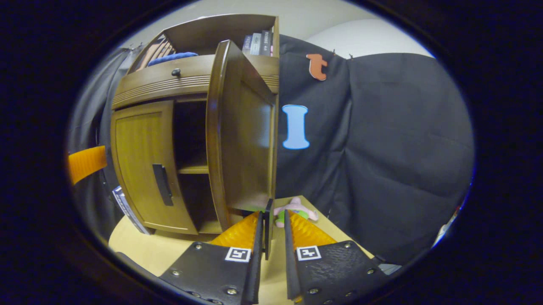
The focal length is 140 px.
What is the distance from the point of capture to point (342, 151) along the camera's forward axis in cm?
95.5

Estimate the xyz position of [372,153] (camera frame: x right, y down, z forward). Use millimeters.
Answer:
(666, -20, 720)

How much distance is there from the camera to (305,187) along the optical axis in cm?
95.7

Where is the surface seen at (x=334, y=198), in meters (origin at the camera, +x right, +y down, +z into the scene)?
(0.559, 0.428, 1.074)

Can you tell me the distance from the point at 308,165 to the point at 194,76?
853 millimetres

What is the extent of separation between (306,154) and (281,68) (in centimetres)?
66.5

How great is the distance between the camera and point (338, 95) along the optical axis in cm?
81.7

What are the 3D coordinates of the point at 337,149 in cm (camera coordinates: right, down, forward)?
(49.2, -5.6, 93.8)

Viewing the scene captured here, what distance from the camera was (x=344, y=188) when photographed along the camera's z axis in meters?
0.99

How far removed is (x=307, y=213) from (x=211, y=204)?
46.6 centimetres

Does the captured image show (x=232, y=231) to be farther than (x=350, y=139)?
No

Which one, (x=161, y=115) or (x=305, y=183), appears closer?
(x=161, y=115)

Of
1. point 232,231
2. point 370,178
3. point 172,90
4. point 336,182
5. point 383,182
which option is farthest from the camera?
point 336,182

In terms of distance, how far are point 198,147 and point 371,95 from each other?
109.8cm

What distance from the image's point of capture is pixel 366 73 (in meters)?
0.62

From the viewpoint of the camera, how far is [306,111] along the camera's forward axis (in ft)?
2.64

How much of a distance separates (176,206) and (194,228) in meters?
0.13

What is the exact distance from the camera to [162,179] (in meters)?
0.27

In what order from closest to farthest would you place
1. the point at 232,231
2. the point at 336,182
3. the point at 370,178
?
the point at 232,231 < the point at 370,178 < the point at 336,182

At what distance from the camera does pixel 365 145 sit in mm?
771

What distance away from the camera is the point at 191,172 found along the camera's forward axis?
0.32 meters

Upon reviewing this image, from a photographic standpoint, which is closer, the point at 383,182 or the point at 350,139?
the point at 383,182

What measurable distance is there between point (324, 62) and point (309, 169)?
94.8 cm
